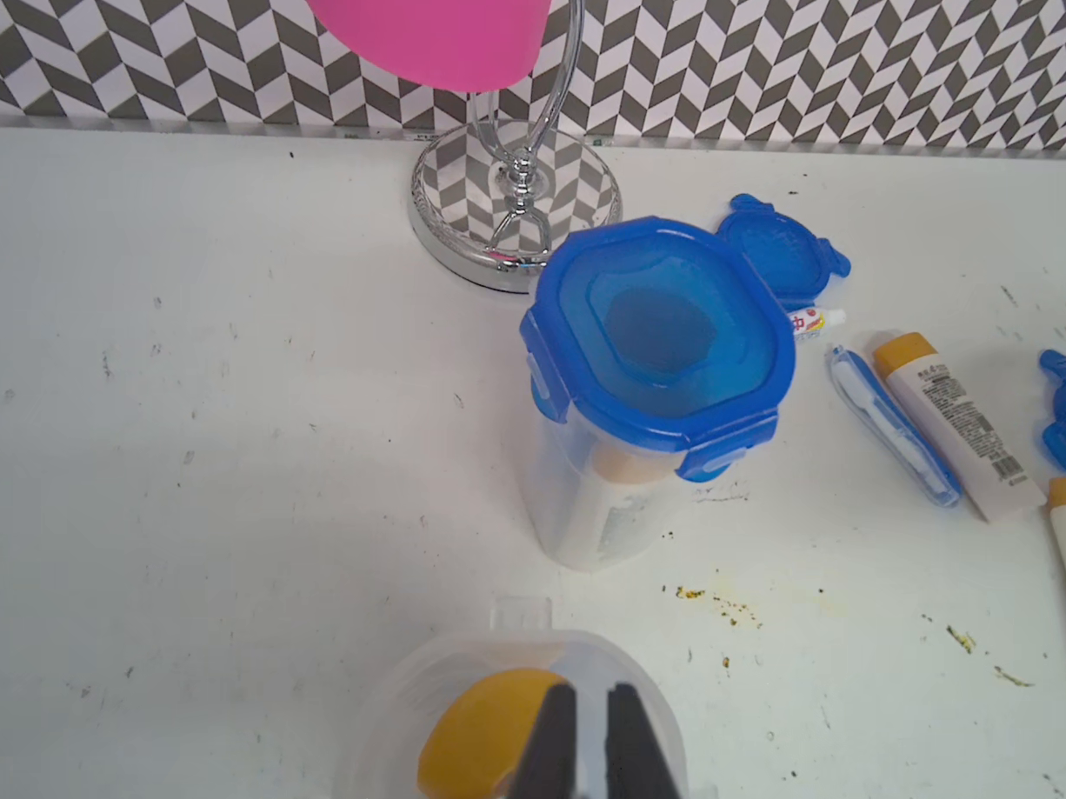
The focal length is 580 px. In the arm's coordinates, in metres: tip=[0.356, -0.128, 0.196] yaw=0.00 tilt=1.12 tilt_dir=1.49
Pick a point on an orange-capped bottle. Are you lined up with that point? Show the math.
Orange-capped bottle: at (484, 742)
Spot straight below the gripper: (500, 785)
Offset right in the image ≈ -0.012 m
Offset up in the image ≈ -0.001 m
Image right, in the arm's axes = (cos(yaw), sin(yaw)) = (cos(0.00), sin(0.00)) = (1.000, 0.000)
Image up, in the arm's axes = (-sin(yaw), cos(yaw)) = (0.000, 1.000)
Move = offset right × image right + offset up × image up = -0.012 × (1.000, 0.000) + (-0.001) × (0.000, 1.000) = (-0.012, -0.001) m
Target = tip + move = (0.356, -0.128) + (-0.012, -0.001) = (0.344, -0.129) m
Distance to move = √((-0.012)² + (-0.001)²) = 0.012 m
Lined up (within 0.02 m)? 0.012 < 0.02, so yes
